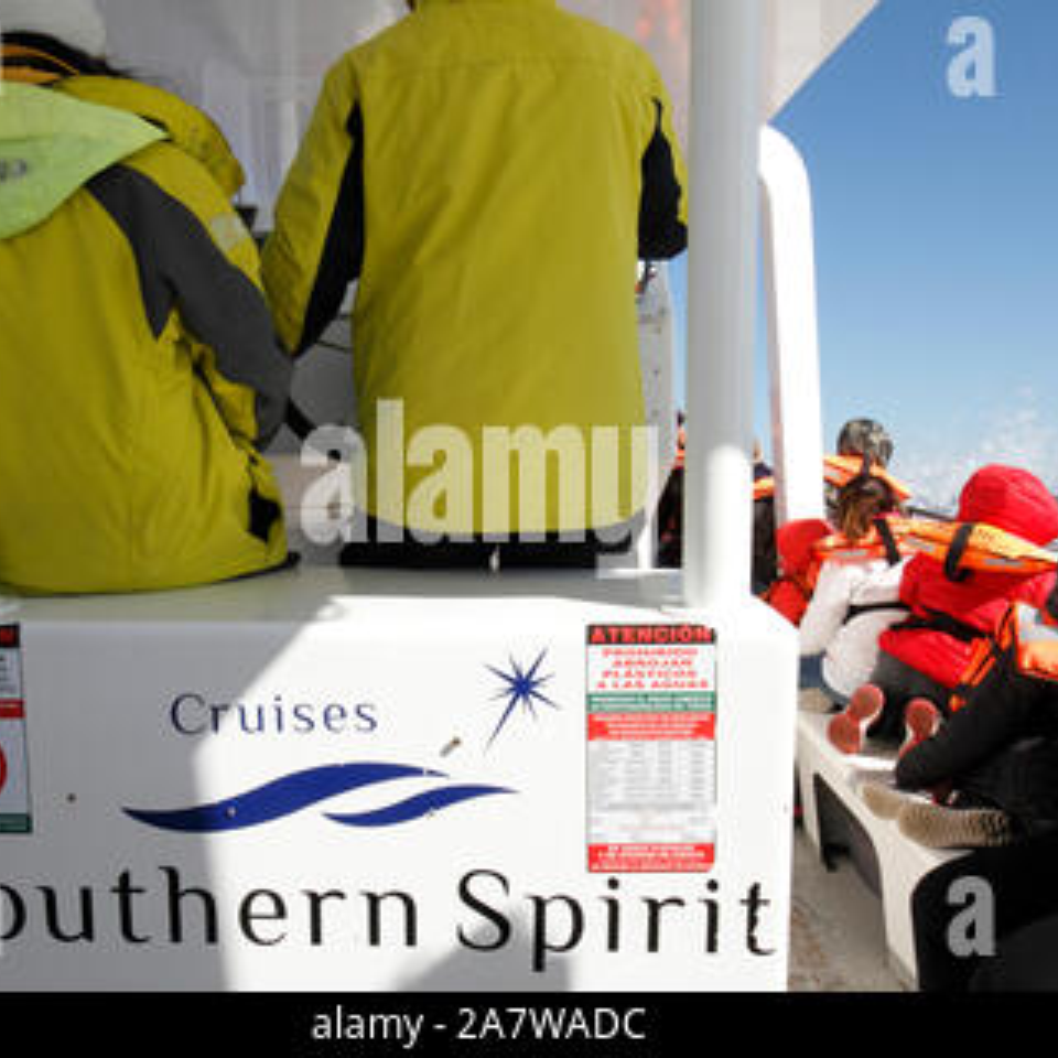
Q: Ignore everything else; how wide is the white pillar @ (x=791, y=328)?
(1) 0.26 m
(2) 0.15 m
A: (2)
Q: How long is the wave logo at its longest point?
(1) 0.34 m
(2) 0.50 m
(3) 0.23 m
(4) 0.74 m
A: (2)
Q: Say how far the yellow jacket @ (x=110, y=342) is from the wave logo @ (x=312, y=795).
(1) 1.01 m
(2) 1.49 m
(3) 0.68 m
(4) 0.46 m
A: (3)
